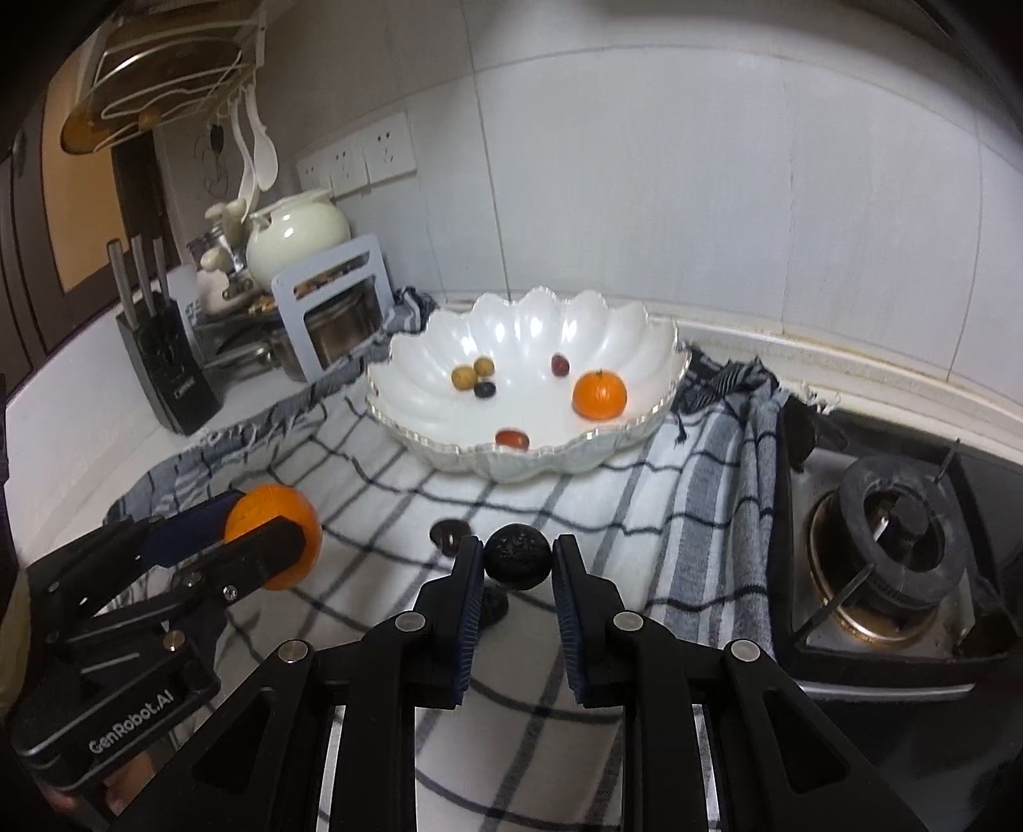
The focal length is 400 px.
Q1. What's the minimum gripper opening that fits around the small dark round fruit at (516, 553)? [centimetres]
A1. Roughly 2 centimetres.

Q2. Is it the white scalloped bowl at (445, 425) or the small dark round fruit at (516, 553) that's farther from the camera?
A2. Looks like the white scalloped bowl.

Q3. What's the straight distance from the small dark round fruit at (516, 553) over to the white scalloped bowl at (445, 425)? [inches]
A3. Best guess: 10 inches.

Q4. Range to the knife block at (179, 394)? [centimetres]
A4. Roughly 43 centimetres from the viewpoint.

